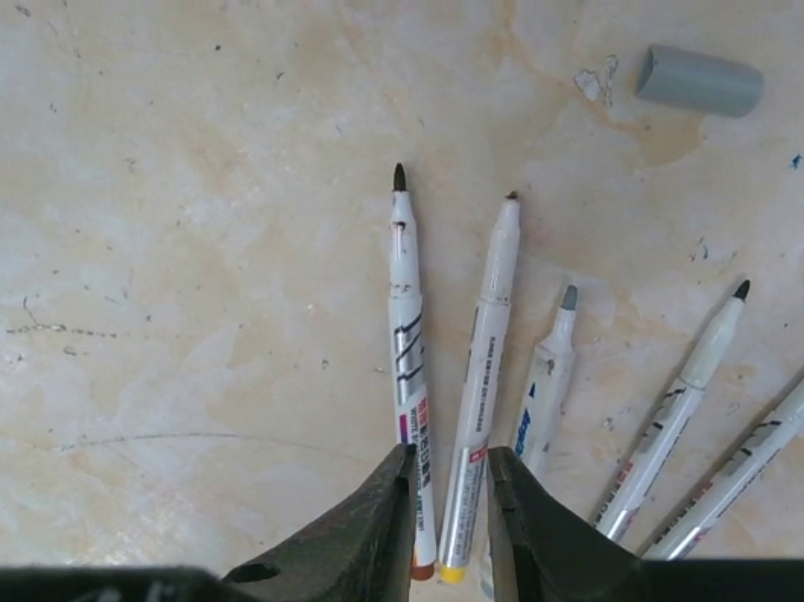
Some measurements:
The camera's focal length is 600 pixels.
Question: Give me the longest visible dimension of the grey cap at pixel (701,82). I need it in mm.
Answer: About 31 millimeters, I think.

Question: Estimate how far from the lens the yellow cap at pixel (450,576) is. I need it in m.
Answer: I'd estimate 0.203 meters.

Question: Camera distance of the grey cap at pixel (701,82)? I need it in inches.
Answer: That's 5.9 inches.

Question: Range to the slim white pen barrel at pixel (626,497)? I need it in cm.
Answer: 19.4 centimeters.

